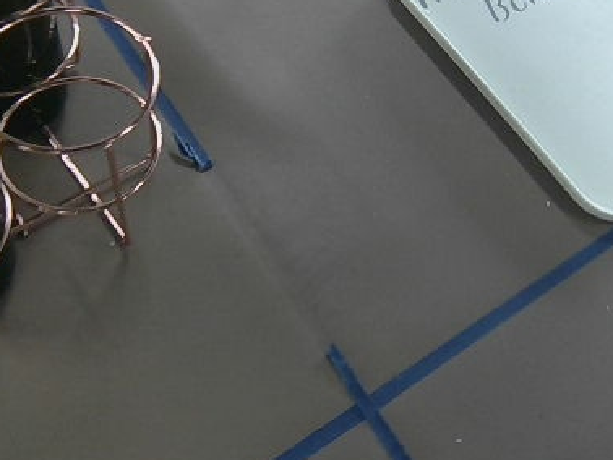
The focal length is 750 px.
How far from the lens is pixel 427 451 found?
1.367ft

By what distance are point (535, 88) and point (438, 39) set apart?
0.079 metres

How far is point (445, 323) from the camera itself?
17.83 inches

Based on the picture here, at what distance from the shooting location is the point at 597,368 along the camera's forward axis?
1.494 ft

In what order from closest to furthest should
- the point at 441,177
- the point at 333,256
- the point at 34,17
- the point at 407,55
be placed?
the point at 34,17, the point at 333,256, the point at 441,177, the point at 407,55

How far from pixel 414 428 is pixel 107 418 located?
0.544 ft

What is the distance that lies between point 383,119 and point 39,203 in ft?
0.749

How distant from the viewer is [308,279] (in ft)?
1.483

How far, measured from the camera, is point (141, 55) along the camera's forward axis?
506 millimetres

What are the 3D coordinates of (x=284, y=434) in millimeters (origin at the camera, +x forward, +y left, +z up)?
(408, 12, -110)

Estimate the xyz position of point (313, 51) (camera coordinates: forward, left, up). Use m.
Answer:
(0.532, -0.005, 0.127)

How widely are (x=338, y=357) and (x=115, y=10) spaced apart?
0.284 metres

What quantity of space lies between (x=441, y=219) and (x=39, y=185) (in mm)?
249

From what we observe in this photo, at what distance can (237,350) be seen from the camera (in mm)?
425

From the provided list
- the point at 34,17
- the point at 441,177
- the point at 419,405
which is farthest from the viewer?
the point at 441,177

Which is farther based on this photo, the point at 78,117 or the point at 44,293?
the point at 78,117

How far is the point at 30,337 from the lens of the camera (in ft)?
1.346

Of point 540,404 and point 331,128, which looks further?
point 331,128

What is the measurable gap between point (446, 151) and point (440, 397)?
0.170 m

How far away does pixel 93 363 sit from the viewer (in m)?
0.409

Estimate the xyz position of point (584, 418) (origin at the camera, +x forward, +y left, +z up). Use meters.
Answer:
(0.440, -0.163, -0.110)

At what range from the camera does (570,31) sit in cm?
58.0

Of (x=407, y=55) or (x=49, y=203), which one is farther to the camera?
(x=407, y=55)
